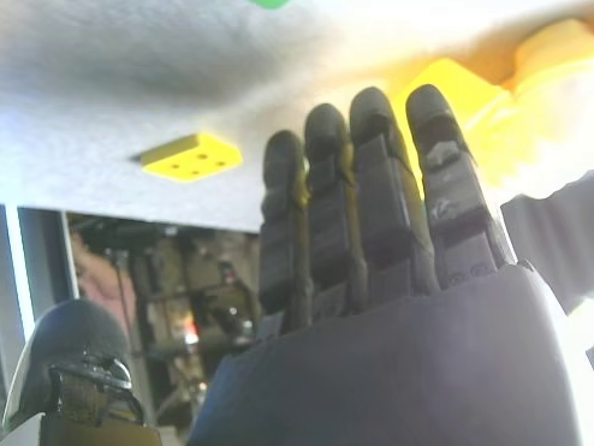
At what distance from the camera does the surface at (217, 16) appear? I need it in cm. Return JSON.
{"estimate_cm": 12.5}
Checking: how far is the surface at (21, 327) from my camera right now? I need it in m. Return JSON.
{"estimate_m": 0.357}
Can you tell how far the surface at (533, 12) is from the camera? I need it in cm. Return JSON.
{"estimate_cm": 15.6}
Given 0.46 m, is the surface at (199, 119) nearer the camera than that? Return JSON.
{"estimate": true}
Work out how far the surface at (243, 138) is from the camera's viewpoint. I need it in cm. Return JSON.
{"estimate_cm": 21.5}
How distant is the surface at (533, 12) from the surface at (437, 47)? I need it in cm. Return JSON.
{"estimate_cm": 3.8}
